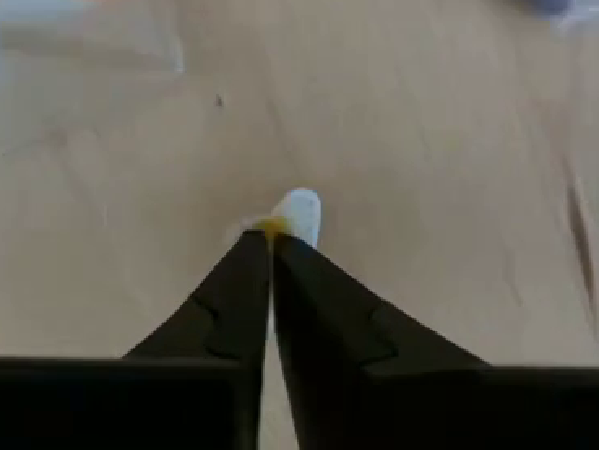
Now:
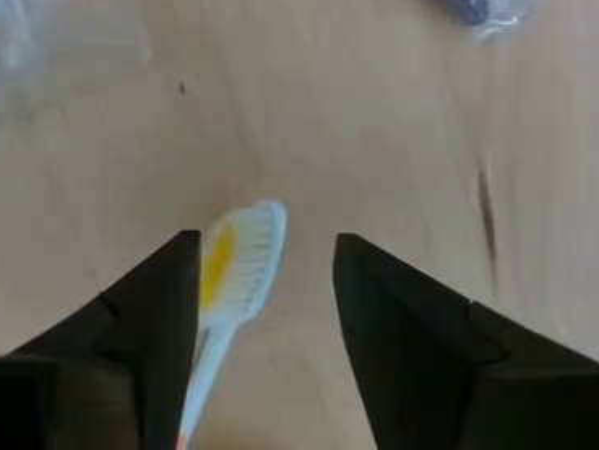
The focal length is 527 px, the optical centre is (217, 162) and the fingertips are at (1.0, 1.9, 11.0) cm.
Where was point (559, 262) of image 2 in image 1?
out of view
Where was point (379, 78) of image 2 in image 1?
[440, 80]
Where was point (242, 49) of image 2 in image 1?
[284, 56]
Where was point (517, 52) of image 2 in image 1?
out of view
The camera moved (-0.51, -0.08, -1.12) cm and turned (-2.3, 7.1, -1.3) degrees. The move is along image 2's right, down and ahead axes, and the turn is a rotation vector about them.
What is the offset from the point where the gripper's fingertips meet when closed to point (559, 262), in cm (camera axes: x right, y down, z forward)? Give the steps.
Match in image 1: out of view, so can't triangulate
Depth by eye ~ 13.5 cm
Right of the camera = (x - centre x) * depth / focal length = (559 - 217) * 13.5 / 527 = 8.8 cm
Down from the camera = (y - centre y) * depth / focal length = (262 - 162) * 13.5 / 527 = 2.6 cm
From the fingertips = (right, down, depth) - fingertips = (8.8, 2.6, 13.5) - (1.0, 1.9, 11.0) = (7.8, 0.7, 2.5) cm
If I closed now, would that point be between the fingertips? no
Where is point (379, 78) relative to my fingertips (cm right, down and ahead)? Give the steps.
Match in image 1: (440, 80)
Lens distortion: small
With the camera's turn undone = (440, 80) rotated by (2.3, -7.1, 1.3) degrees = (370, 66)
Shift in y = 66 - 78 = -12 px
Pixels from centre = 66 - 162 = -96 px
Depth = (focal length * move down - pixels from centre * move ahead) / shift = (527 * (-0.08) - (-96) * (-1.12)) / (-12) = (-42.16 - 107.52) / (-12) = -149.68 / (-12) = 12.5 cm
Right of the camera = (x - centre x) * depth / focal length = (379 - 217) * 12.5 / 527 = 3.8 cm
Down from the camera = (y - centre y) * depth / focal length = (78 - 162) * 12.5 / 527 = -2.0 cm
From the fingertips = (right, down, depth) - fingertips = (3.8, -2.0, 12.5) - (1.0, 1.9, 11.0) = (2.8, -3.9, 1.5) cm
If I closed now, would that point be between the fingertips? no
